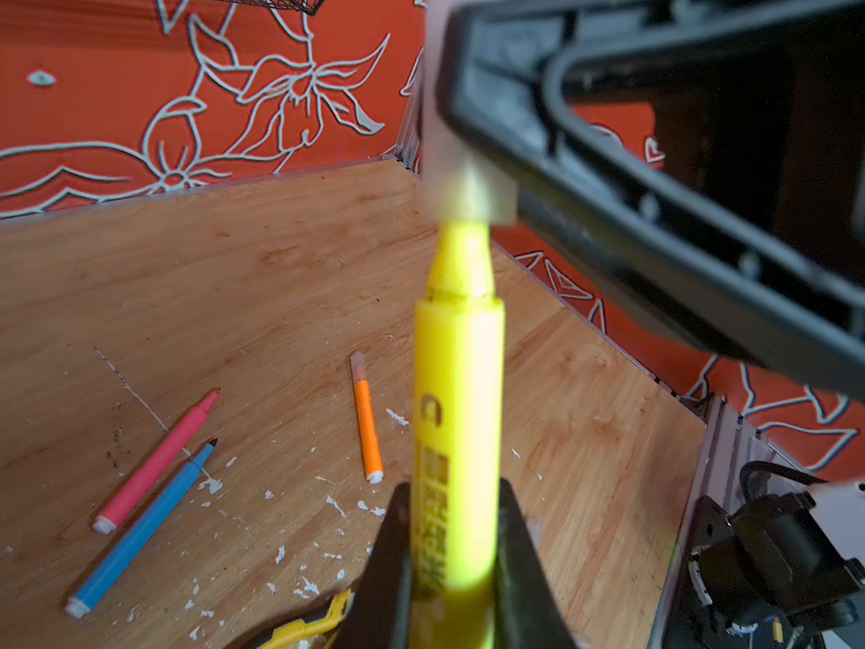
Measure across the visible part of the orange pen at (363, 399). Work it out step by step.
Physical size ≈ 13.5 cm
Edge pixels: (357, 351), (375, 483)
Size in pixels = √((375 - 357)² + (483 - 351)²) = 133 px
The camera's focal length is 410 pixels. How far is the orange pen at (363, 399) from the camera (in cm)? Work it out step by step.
Distance = focal length · physical size / size in pixels = 410 · 13.5 / 133 = 41.6 cm
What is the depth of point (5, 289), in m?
0.39
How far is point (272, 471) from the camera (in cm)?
36.2
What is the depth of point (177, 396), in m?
0.38
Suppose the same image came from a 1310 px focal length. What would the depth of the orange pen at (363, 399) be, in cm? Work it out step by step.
Distance = focal length · physical size / size in pixels = 1310 · 13.5 / 133 = 133.0 cm
